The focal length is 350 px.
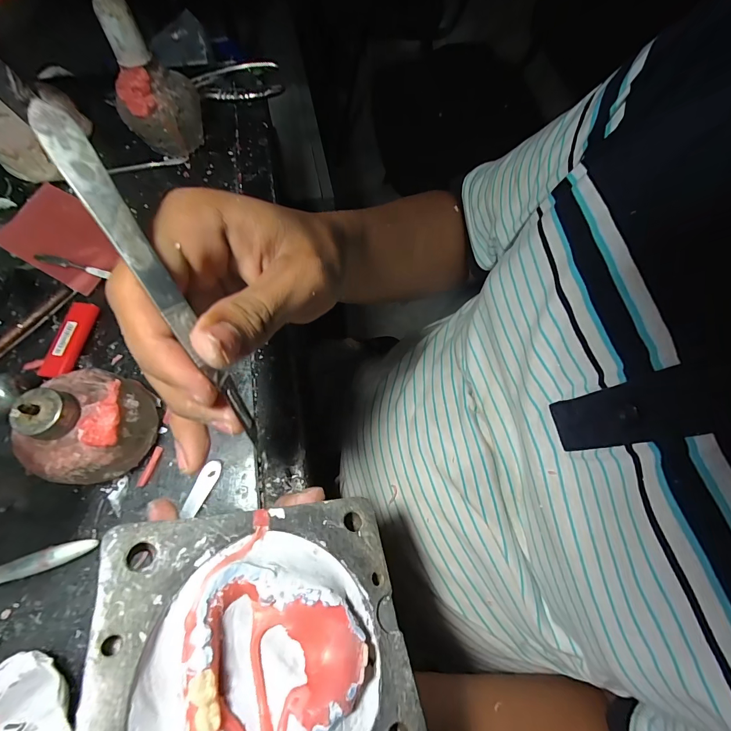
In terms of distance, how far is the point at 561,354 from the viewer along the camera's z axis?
218 mm

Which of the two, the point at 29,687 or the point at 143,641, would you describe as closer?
the point at 143,641

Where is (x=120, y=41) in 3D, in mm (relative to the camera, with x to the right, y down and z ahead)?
(-200, -264, 288)

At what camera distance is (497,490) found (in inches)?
10.00

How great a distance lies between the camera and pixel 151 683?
0.437 feet

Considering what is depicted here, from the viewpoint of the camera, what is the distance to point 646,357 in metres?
0.18

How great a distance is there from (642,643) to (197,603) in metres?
0.22

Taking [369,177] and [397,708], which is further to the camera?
[369,177]

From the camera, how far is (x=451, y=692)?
23.6cm

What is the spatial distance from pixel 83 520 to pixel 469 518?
0.28 m

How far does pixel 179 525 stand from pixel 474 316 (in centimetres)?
24.3

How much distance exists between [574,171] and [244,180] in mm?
304

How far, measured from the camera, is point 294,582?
16.7 centimetres

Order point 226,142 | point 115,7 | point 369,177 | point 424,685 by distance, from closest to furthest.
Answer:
point 424,685 < point 115,7 < point 226,142 < point 369,177

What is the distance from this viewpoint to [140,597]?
0.14 meters

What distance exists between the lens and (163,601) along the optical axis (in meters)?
0.14

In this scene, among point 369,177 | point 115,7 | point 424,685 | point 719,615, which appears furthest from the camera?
point 369,177

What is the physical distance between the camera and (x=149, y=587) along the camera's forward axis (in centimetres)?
14.6

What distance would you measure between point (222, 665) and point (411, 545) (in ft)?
0.54

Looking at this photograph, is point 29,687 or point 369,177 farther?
point 369,177

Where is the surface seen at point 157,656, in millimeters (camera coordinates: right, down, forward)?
(-81, 113, 138)

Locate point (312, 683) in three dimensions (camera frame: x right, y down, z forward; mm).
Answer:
(-23, 135, 150)

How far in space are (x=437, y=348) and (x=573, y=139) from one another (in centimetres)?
19.1
